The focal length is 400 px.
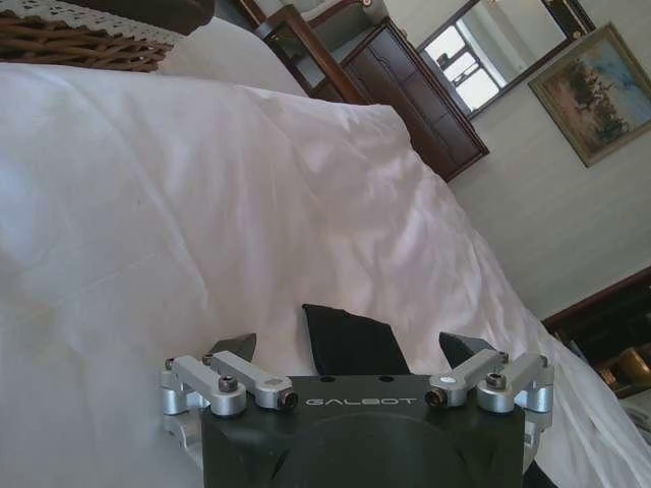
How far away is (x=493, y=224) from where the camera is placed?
332.5 cm

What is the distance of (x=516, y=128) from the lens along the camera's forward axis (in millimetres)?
3061

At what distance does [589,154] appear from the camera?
298.7cm

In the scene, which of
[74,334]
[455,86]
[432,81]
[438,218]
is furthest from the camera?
[455,86]

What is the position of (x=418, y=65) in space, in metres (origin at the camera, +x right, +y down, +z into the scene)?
(0.609, -1.226, 2.670)

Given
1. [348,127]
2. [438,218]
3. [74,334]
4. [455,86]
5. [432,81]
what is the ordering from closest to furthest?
[74,334], [348,127], [438,218], [432,81], [455,86]

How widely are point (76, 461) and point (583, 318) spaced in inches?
151.25

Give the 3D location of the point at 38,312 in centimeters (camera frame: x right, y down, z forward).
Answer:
(-8.8, 1.9, 12.1)

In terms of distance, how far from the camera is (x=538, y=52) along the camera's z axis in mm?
2842

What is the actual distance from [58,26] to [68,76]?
0.095 m

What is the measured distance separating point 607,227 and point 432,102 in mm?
1744

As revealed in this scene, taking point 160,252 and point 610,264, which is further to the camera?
point 610,264

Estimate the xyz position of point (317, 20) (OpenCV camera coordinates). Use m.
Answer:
(-0.059, -1.421, 2.484)

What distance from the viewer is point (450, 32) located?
293.0 cm

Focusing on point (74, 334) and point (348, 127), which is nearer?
point (74, 334)

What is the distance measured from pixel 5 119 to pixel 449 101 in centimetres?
288.4

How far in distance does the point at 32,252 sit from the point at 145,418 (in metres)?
0.066

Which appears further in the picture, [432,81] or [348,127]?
[432,81]

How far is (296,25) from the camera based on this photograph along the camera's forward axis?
56.04 inches

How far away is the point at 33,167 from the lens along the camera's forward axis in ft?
0.450

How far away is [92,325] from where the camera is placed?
134mm

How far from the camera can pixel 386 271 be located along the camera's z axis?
0.451 metres

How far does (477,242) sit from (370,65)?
1902mm
